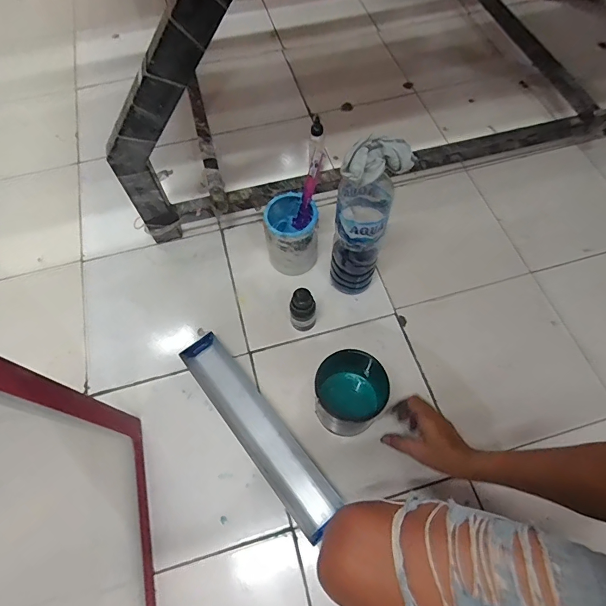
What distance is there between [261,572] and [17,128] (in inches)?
45.38

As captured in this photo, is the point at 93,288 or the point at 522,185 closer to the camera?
the point at 93,288

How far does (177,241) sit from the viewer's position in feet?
2.87

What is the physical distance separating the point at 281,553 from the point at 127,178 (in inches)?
26.15

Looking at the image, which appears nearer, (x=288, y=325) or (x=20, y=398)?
(x=20, y=398)

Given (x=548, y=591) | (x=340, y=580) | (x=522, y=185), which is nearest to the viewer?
(x=548, y=591)

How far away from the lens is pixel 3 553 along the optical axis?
639 mm

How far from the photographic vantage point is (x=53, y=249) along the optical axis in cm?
86.5

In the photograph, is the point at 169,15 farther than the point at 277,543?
No

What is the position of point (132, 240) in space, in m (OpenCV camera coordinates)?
(-0.369, -0.134, 0.870)

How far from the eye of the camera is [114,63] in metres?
1.16

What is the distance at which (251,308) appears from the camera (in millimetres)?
805

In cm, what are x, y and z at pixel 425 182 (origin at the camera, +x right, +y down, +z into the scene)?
(26.6, -26.3, 87.9)

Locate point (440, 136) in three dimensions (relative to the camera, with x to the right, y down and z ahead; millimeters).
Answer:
(352, -423, 1028)

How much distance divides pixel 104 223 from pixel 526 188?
97.9 cm

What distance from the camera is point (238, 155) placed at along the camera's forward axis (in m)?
0.99

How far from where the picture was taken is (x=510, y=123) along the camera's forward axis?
1.01m

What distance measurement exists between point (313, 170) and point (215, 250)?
290 millimetres

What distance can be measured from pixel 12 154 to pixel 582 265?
1324mm

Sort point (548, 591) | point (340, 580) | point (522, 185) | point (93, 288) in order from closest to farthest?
point (548, 591)
point (340, 580)
point (93, 288)
point (522, 185)

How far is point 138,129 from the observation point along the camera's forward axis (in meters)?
0.63

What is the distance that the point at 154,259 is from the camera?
33.68 inches

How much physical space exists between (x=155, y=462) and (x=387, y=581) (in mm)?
436
